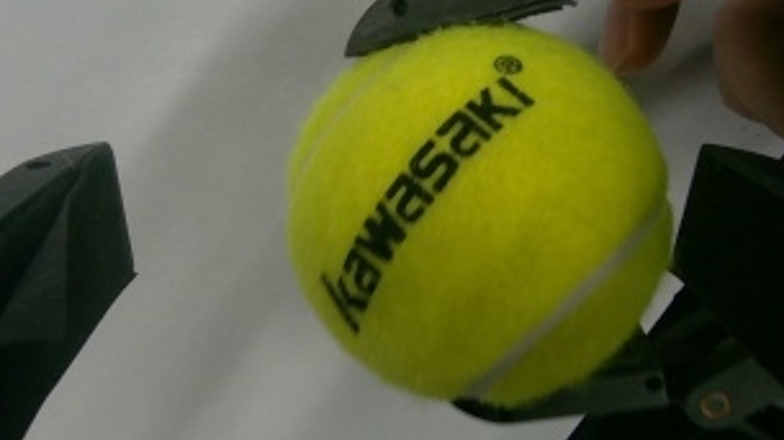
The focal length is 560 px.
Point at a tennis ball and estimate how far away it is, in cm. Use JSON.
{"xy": [481, 220], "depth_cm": 8.6}
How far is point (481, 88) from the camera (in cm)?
8.9
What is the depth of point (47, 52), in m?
0.157
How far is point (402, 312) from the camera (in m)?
0.092
